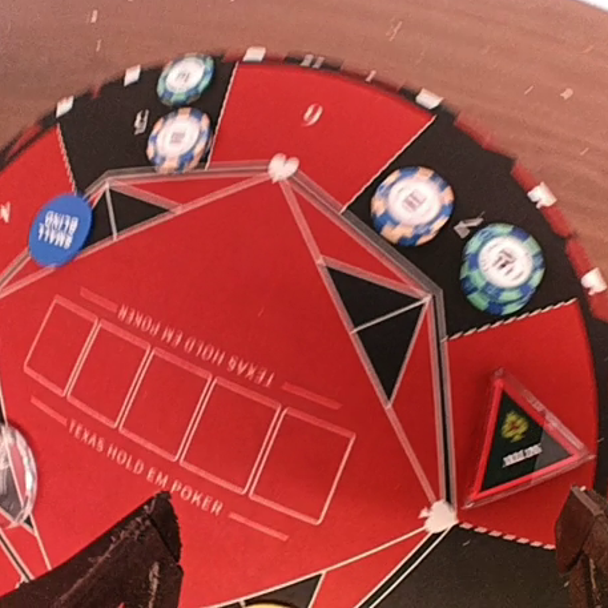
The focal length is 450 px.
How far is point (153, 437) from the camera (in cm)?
19.6
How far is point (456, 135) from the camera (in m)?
0.267
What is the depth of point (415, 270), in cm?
23.3
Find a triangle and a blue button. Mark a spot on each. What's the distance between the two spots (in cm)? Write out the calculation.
Triangle: pixel (366, 301), depth ~ 22.6 cm
Blue button: pixel (61, 222), depth ~ 23.0 cm
Gap across the image ~ 19.1 cm
Depth gap = 23.0 - 22.6 = 0.4 cm
Distance = sqrt(gap across the image**2 + depth gap**2) = sqrt(19.1**2 + 0.4**2) = 19.1 cm
